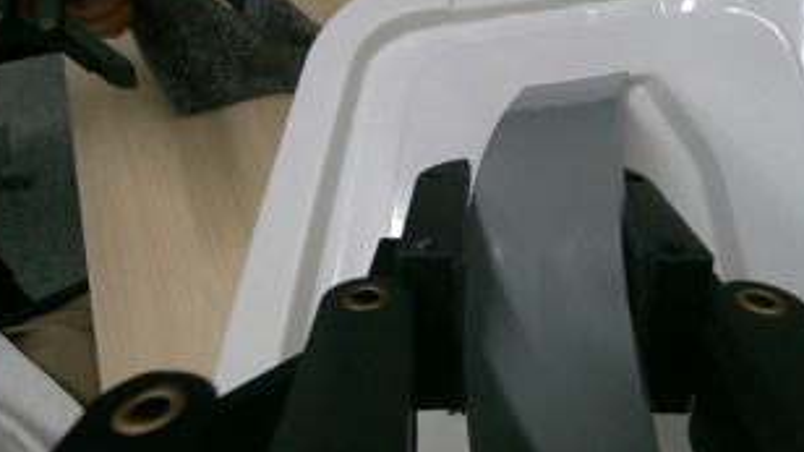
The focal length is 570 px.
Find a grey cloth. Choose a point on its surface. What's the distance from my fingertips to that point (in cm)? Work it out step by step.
Where the fingertips would meet: pixel (517, 197), depth ≈ 11.2 cm
Grey cloth: pixel (225, 53), depth ≈ 43.6 cm
Ahead = object depth - fingertip depth = 43.6 - 11.2 = 32.4 cm
Right of the fingertips ≈ -19.9 cm
Down from the fingertips ≈ -9.2 cm
Total distance = sqrt(ahead^2 + right^2 + down^2) = sqrt(32.4^2 + (-19.9)^2 + (-9.2)^2) = 39.1 cm
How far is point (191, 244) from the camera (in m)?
0.385
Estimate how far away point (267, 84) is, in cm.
45.5
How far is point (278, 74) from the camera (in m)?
0.451
